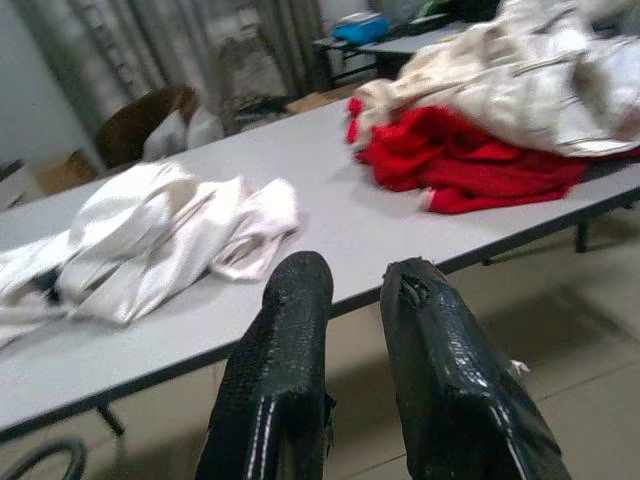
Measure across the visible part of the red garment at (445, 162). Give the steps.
True size: about 22.0 cm
Endpoints: (371, 135), (551, 200)
Apparent size = sqrt((551 - 371)^2 + (200 - 135)^2) = 191 px
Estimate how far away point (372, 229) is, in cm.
40.3
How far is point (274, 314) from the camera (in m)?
0.069
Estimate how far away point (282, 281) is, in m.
0.079
